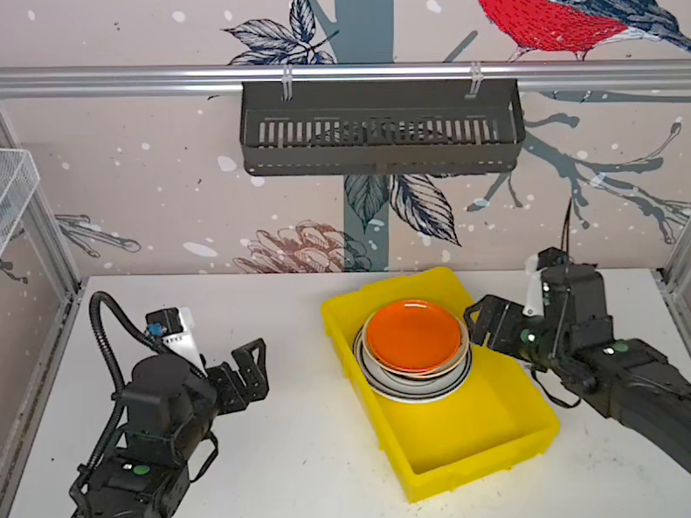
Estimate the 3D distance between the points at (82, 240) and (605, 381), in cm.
99.3
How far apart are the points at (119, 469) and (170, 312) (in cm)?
19.1
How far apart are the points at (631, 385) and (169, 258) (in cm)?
92.1
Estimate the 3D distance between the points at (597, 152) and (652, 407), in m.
0.66
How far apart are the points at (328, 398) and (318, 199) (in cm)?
36.9
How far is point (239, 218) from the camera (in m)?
1.20
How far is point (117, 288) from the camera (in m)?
1.26
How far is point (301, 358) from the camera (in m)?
1.09
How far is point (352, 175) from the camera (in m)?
1.14
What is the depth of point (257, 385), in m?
0.76
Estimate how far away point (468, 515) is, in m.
0.93
